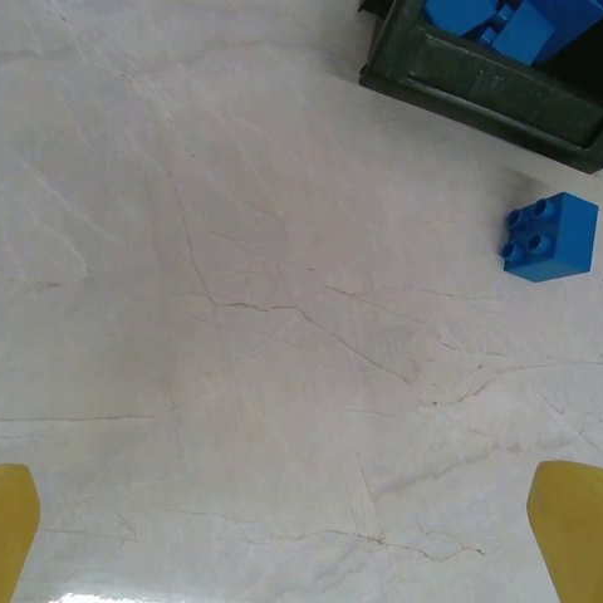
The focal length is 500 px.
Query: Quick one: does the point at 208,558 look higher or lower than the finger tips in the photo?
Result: Lower
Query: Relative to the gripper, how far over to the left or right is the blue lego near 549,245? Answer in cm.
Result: Right 11.6cm
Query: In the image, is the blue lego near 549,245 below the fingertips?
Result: No
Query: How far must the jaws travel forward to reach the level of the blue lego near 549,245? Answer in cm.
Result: ~13.1cm
